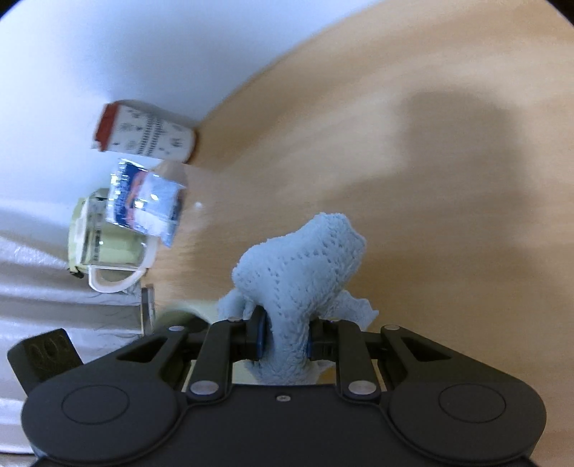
Operator: Any cloth in view? Reply YES or NO.
Robot: YES
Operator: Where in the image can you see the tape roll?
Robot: tape roll not found
Operator: Say the depth of the point at 233,323. I need it in millimeters. Digits only.
Robot: 97
